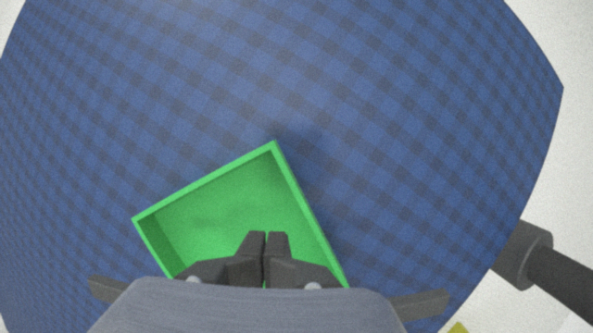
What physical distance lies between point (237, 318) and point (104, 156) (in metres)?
0.217

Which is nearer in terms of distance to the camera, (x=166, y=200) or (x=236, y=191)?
(x=166, y=200)

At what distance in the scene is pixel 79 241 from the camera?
188mm

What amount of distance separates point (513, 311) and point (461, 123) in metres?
2.272

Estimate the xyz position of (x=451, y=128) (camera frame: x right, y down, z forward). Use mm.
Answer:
(137, -34, 184)

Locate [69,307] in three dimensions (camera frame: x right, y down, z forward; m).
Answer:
(-0.329, 0.205, 0.201)

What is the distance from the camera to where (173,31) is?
166mm

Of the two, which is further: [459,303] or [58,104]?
[459,303]

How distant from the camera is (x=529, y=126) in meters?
0.187

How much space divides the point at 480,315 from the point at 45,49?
222.1 centimetres

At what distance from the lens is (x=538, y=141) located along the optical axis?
0.190 m

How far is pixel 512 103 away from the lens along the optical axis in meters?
0.183

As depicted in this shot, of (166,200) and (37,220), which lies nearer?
(166,200)

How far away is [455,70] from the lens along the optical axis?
0.582ft

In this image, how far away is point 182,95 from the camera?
174 mm

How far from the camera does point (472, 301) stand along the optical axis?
1.111m

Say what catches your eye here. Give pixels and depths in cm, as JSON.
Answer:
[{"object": "tray", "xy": [233, 214], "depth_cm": 18.5}]

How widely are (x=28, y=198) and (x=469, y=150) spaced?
20.32 inches
